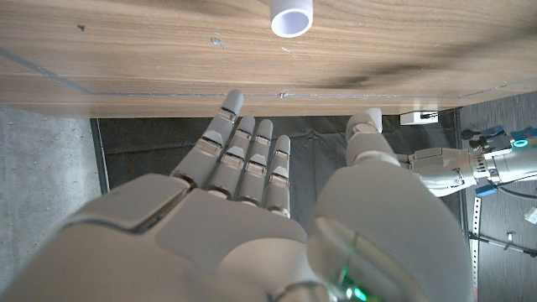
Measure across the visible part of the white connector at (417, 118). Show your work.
Real size ≈ 16.0 cm
Edge pixels: (400, 118), (437, 118)
Size in pixels = 437 - 400 = 37 px
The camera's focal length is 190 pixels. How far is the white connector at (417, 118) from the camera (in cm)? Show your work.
Depth = focal length * real size / size in pixels = 190 * 16.0 / 37 = 82.2 cm
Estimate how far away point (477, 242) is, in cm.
157.5
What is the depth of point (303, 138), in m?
0.769
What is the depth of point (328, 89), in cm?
45.3
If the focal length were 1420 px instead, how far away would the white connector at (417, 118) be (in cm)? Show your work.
Depth = focal length * real size / size in pixels = 1420 * 16.0 / 37 = 614.1 cm
